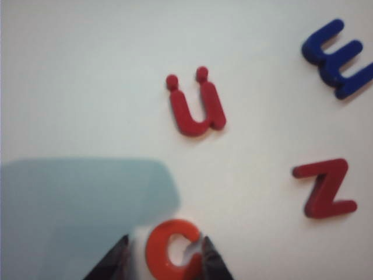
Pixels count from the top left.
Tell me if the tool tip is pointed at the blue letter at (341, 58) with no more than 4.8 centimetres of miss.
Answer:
no
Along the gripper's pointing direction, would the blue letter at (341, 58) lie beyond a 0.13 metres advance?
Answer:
no
